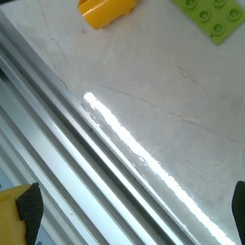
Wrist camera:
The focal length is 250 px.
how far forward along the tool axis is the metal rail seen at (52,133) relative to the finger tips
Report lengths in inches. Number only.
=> 6.1
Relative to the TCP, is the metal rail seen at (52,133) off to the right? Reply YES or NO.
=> NO.
